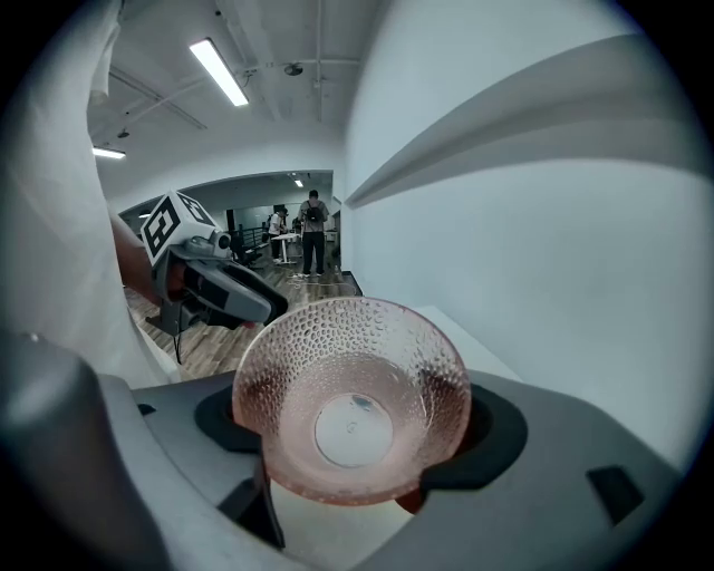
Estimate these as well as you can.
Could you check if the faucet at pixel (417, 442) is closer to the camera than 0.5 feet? can't see any faucet
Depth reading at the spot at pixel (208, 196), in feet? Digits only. 11.5
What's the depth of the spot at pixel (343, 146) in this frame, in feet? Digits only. 8.9
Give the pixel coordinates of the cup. (353, 396)
